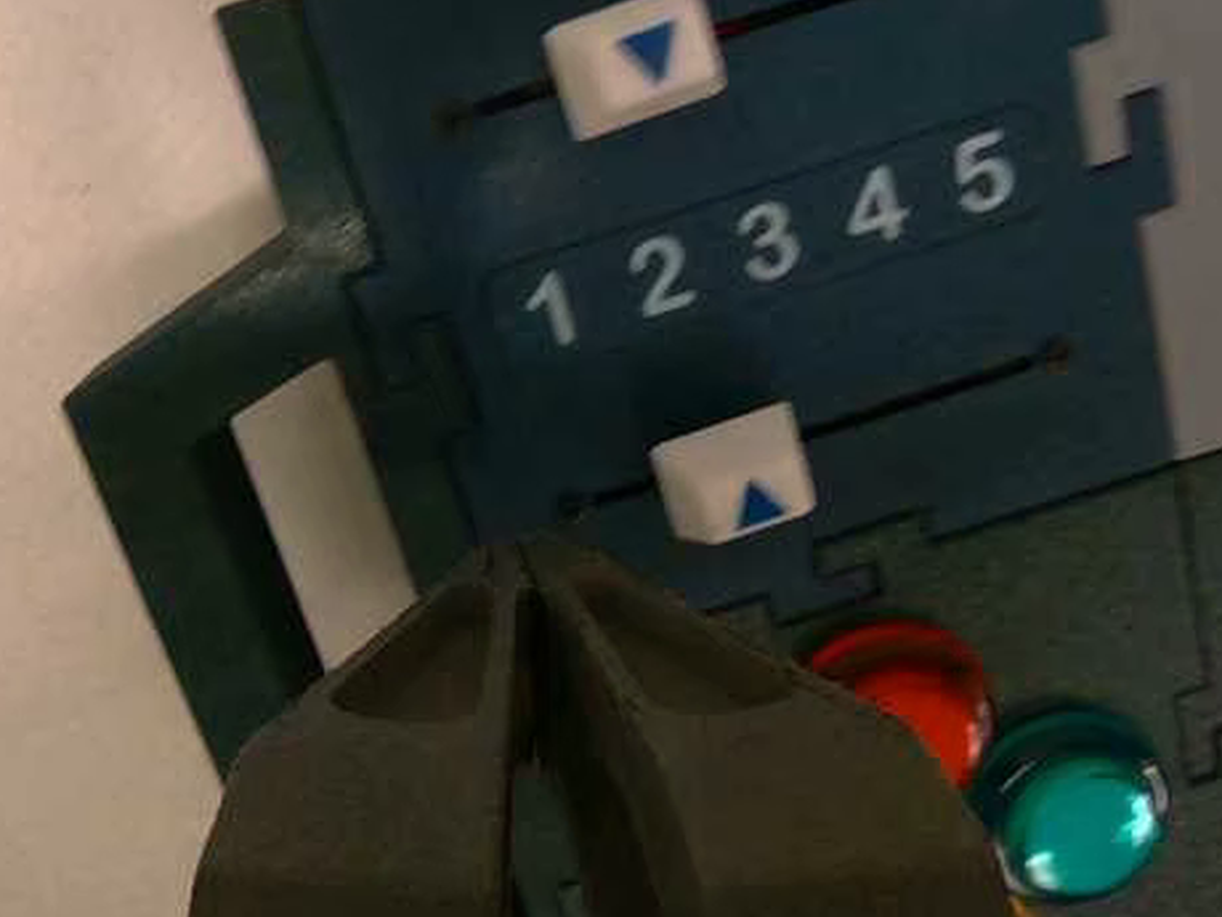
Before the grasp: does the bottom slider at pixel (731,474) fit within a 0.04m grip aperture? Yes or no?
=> Yes
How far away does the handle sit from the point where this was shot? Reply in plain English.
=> It's 0.155m away.
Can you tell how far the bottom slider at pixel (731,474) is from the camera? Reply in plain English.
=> 0.146m or so.
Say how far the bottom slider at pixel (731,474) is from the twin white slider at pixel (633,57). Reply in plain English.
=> Somewhere around 0.053m.
